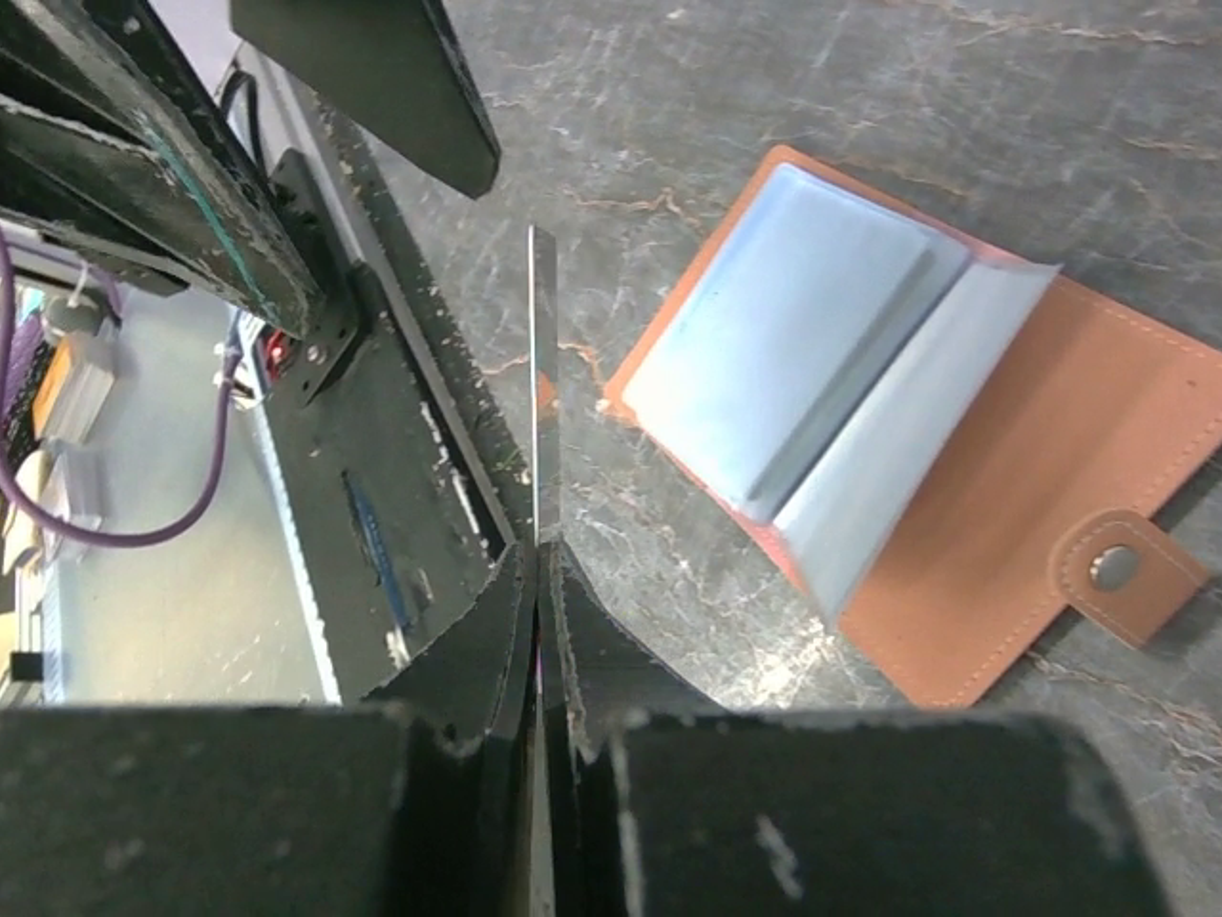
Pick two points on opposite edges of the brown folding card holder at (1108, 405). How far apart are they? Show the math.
Real size ≈ 6.4 cm
Edge pixels: (942, 449), (1188, 599)
Size in the image = √((1188 - 942)² + (599 - 449)²) = 288 px
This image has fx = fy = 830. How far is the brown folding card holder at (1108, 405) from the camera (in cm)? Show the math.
Distance from the camera = focal length · real size / size in the image = 830 · 6.4 / 288 = 18.4 cm
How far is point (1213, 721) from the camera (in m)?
0.171
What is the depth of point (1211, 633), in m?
0.174
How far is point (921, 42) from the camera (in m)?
0.249
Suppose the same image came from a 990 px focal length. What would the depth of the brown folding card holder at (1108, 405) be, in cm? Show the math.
Distance from the camera = focal length · real size / size in the image = 990 · 6.4 / 288 = 22.0 cm
